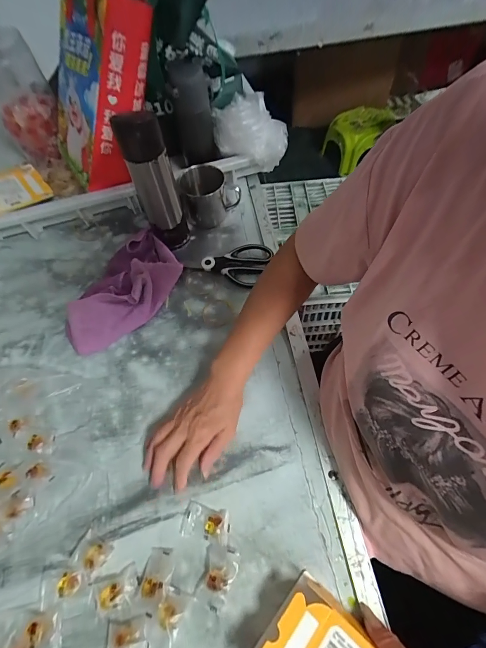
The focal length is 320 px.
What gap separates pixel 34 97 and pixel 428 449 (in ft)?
3.204

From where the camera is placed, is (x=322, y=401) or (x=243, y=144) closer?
(x=322, y=401)

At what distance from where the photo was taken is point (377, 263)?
28.1 centimetres

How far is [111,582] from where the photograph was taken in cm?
35.7

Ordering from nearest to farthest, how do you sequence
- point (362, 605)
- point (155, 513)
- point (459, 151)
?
point (459, 151) < point (362, 605) < point (155, 513)

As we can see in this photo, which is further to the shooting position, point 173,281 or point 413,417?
point 173,281

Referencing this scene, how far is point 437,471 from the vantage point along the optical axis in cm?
25.6

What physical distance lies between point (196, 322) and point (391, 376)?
0.323 m

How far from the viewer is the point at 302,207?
3.163 ft

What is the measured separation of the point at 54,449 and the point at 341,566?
0.385 meters

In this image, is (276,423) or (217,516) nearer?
(217,516)

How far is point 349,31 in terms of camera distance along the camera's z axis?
100.7cm

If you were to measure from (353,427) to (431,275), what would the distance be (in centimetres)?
19.1

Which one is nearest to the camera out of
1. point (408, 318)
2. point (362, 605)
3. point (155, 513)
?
point (408, 318)

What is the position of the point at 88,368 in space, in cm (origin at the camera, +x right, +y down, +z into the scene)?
(-23.9, 6.9, 49.6)

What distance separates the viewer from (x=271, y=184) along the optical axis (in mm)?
1016

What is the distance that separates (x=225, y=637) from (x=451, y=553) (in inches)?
9.60

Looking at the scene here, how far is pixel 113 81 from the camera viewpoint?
520 millimetres

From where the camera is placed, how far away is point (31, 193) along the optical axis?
0.646m

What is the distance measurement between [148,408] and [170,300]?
18.4 cm

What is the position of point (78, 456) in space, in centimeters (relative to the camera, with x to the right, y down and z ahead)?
(-22.1, 17.8, 43.4)

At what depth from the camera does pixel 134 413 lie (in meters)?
0.456

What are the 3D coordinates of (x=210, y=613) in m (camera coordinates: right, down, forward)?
(-0.034, 0.308, 0.343)
